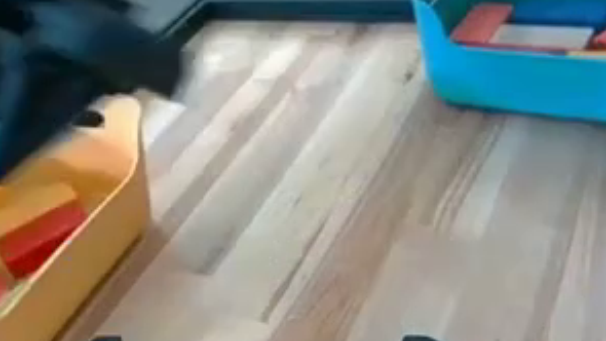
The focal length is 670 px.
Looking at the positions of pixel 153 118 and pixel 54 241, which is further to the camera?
pixel 153 118

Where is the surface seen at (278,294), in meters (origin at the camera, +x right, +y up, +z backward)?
(-0.014, -0.069, -0.365)

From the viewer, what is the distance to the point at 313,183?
0.444 metres

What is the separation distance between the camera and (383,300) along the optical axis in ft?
1.154

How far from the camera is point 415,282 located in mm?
360

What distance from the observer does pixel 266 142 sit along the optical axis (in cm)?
49.2

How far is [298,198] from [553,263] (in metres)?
0.154

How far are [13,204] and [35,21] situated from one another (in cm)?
23.4

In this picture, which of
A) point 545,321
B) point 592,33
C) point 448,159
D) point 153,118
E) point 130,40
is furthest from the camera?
point 153,118

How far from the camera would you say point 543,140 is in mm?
447

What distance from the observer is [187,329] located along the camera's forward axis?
1.150 ft

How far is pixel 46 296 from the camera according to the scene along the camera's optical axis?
1.091 ft

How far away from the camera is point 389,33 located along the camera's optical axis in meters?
0.604

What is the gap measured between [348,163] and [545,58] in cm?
13.2

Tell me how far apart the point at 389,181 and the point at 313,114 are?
105 millimetres

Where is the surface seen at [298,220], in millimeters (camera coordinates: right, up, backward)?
(-3, -32, -414)

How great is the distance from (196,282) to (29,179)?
0.169 metres

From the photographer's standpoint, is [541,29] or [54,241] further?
[541,29]

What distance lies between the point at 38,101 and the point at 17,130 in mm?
17

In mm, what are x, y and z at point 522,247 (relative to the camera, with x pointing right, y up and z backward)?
(115, -42, -371)

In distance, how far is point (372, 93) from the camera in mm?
527

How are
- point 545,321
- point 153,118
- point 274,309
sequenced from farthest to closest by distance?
point 153,118
point 274,309
point 545,321

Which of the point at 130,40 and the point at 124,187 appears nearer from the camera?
the point at 130,40
